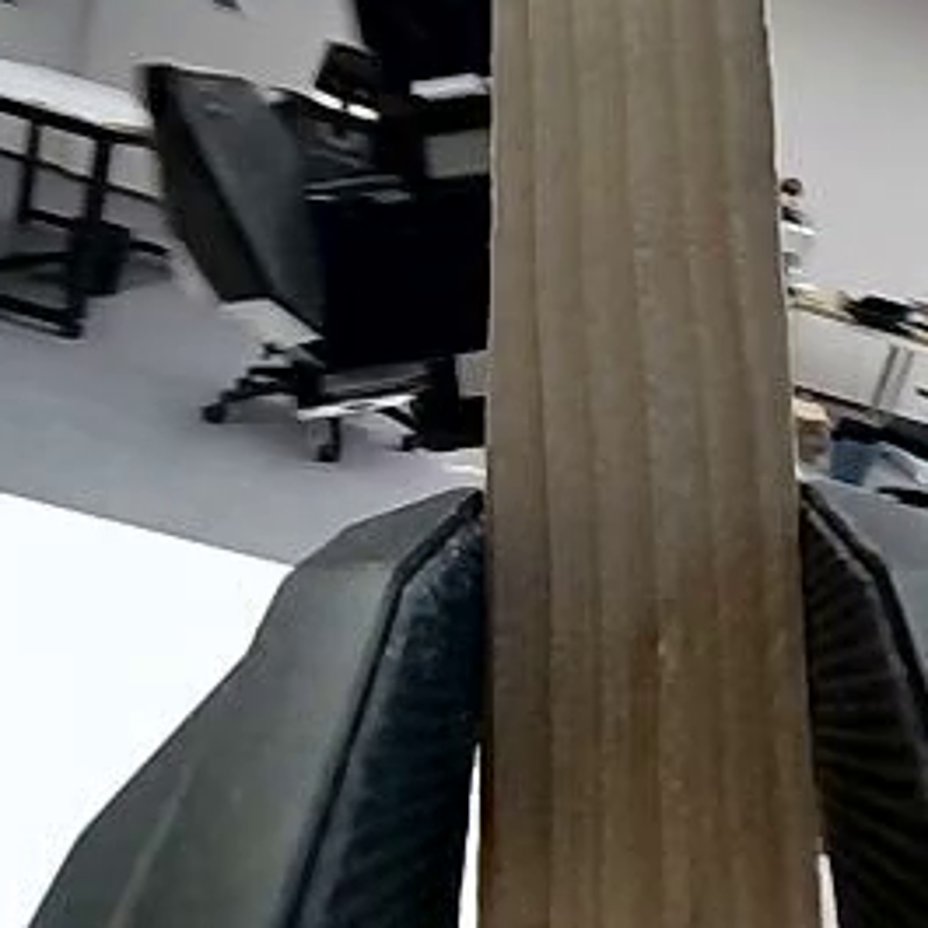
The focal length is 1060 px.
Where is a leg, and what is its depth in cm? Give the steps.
Pixel: (649, 337)
Edges: (488, 453), (789, 453)
Apparent size = 789 − 488 = 301 px
Physical size ≈ 2.8 cm
Depth = focal length × physical size / apparent size = 1060 × 2.8 / 301 = 9.9 cm
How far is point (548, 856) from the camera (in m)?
0.09
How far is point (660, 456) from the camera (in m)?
0.10
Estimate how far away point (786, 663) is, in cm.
9.2
